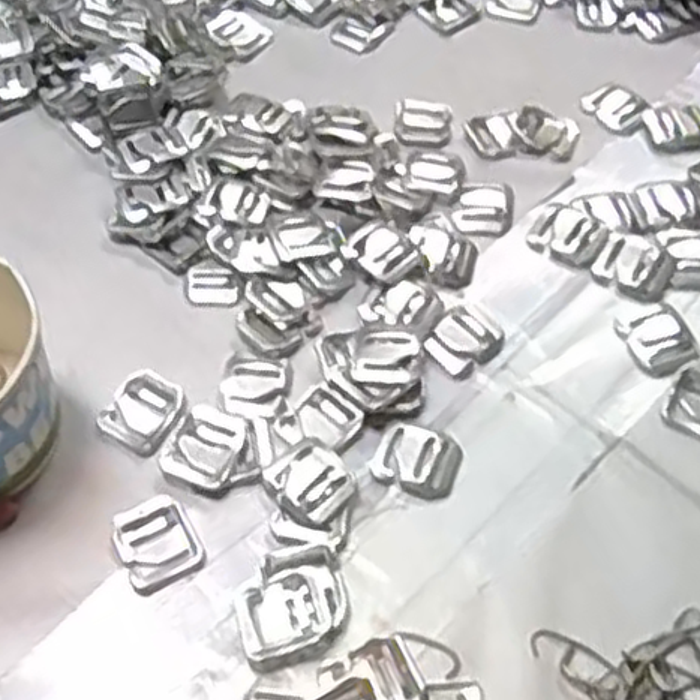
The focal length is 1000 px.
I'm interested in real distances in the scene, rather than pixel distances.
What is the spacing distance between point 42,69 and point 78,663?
348 mm

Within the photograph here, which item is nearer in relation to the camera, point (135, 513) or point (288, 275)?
point (135, 513)

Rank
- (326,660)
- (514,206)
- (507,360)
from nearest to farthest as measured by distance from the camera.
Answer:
(326,660) < (507,360) < (514,206)

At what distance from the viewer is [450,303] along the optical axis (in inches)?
19.09

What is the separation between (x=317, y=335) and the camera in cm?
47.2

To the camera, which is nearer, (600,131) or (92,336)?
(92,336)

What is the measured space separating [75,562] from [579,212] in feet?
0.975

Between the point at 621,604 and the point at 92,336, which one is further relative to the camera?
the point at 92,336

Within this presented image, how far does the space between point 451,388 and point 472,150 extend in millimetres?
154

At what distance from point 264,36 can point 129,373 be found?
254 mm

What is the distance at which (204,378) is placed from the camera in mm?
460

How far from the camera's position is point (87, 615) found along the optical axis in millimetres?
400

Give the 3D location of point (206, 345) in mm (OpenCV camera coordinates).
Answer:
(-68, -2, 471)

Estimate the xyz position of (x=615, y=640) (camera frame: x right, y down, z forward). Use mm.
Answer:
(100, 109, 392)

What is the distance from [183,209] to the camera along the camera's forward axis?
511 millimetres

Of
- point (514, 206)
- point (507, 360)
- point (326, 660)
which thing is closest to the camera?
point (326, 660)

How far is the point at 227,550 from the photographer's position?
0.414m

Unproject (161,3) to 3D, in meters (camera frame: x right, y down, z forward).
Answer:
(-0.117, -0.215, 0.599)

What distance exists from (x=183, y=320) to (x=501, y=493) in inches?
6.73

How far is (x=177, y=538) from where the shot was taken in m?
0.418

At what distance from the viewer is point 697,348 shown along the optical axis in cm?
46.8

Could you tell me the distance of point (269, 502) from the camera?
0.425 metres
